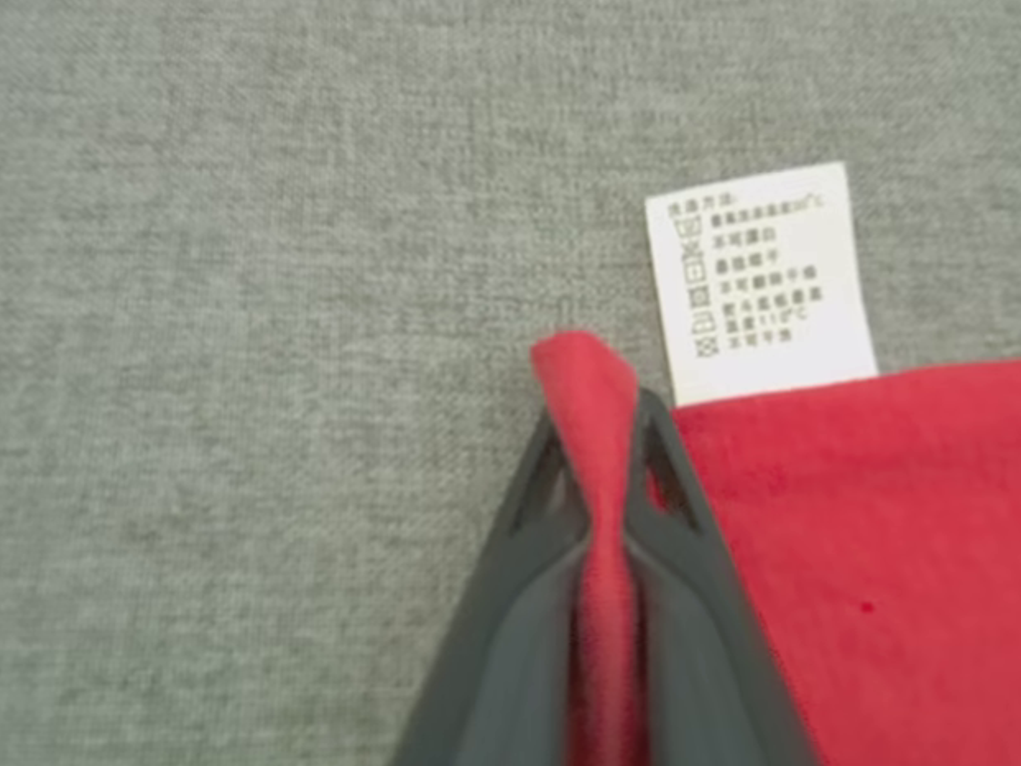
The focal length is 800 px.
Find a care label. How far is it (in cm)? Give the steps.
Pixel: (766, 332)
Endpoints: (743, 179), (776, 390)
Span in pixels = sqrt((776 - 743)^2 + (390 - 179)^2) = 214 px
Actual span ≈ 2.8 cm
Distance = focal length * actual span / span in pixels = 800 * 2.8 / 214 = 10.5 cm
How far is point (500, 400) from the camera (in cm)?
9.2
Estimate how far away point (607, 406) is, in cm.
8.8
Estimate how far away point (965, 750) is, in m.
0.083
